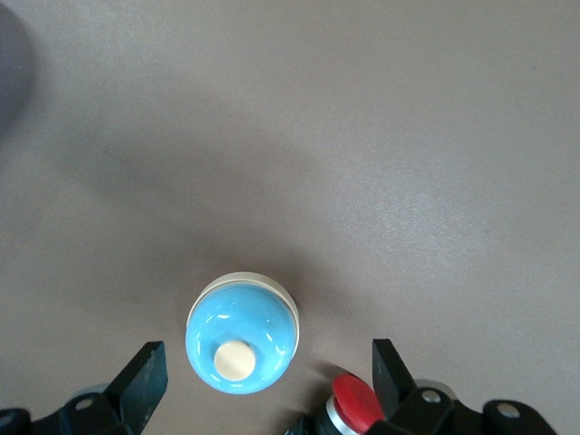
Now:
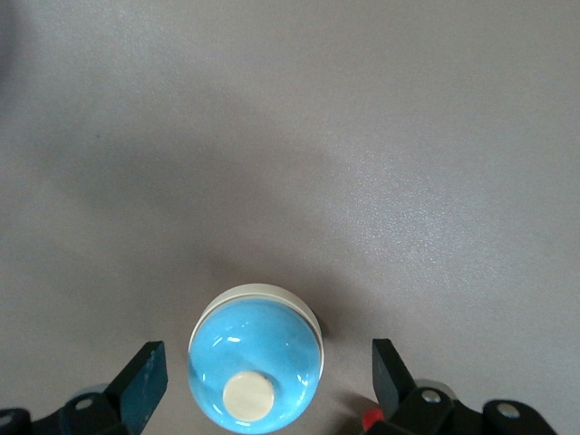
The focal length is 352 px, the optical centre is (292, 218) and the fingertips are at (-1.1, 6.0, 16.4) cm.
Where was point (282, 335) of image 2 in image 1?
[264, 313]
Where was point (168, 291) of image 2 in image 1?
[170, 276]
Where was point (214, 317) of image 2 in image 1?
[208, 299]
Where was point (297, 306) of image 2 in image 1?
[277, 290]
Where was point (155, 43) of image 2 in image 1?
[156, 56]
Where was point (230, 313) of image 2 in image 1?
[221, 295]
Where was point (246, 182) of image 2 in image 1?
[237, 181]
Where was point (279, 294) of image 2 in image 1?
[262, 280]
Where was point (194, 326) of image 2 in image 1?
[192, 307]
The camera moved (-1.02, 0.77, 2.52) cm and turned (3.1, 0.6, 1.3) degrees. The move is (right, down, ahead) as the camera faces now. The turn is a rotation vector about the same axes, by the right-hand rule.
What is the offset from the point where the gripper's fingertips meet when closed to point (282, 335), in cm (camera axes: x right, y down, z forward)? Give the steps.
Match in image 1: (264, 313)
Lens distortion: small
With the camera's turn undone = (264, 313) rotated by (-3.1, -0.6, -1.3) degrees = (262, 335)
Shift in x = 262 - 282 = -20 px
Pixels from centre = 262 - 292 = -30 px
Depth = (focal length × move right - pixels from centre × move ahead) / shift = (352 × (-1.02) - (-30) × 2.52) / (-20) = (-359.04 - (-75.6)) / (-20) = -283.44 / (-20) = 14.2 cm
Right of the camera = (x - centre x) × depth / focal length = (282 - 292) × 14.2 / 352 = -0.4 cm
Down from the camera = (y - centre y) × depth / focal length = (335 - 218) × 14.2 / 352 = 4.7 cm
Offset = (right, down, depth) - fingertips = (-0.4, 4.7, 14.2) - (-1.1, 6.0, 16.4) = (0.7, -1.3, -2.2) cm
Between the fingers? maybe
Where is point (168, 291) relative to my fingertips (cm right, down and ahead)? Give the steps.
Match in image 1: (170, 276)
Lens distortion: small
With the camera's turn undone = (170, 276) rotated by (-3.1, -0.6, -1.3) degrees = (166, 299)
Shift in y = 299 - 291 = 8 px, too small to triangulate
Estimated depth ≈ 17.0 cm
Right of the camera = (x - centre x) × depth / focal length = (168 - 292) × 17.0 / 352 = -6.0 cm
Down from the camera = (y - centre y) × depth / focal length = (291 - 218) × 17.0 / 352 = 3.5 cm
Offset = (right, down, depth) - fingertips = (-6.0, 3.5, 17.0) - (-1.1, 6.0, 16.4) = (-4.9, -2.5, 0.6) cm
Between the fingers? no
